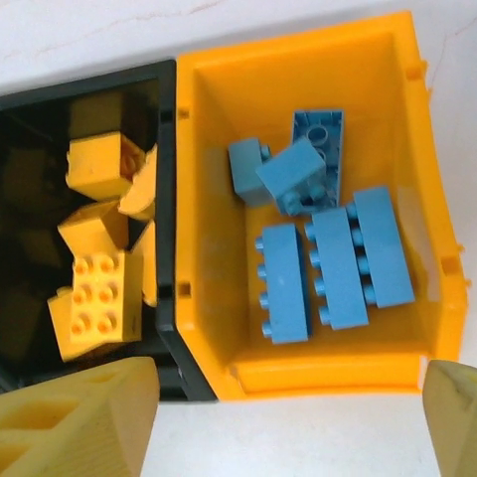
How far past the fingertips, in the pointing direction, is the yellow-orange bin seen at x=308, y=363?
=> 0.073 meters
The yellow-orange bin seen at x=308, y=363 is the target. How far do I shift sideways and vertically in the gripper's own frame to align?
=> 0.009 meters right and 0.067 meters down
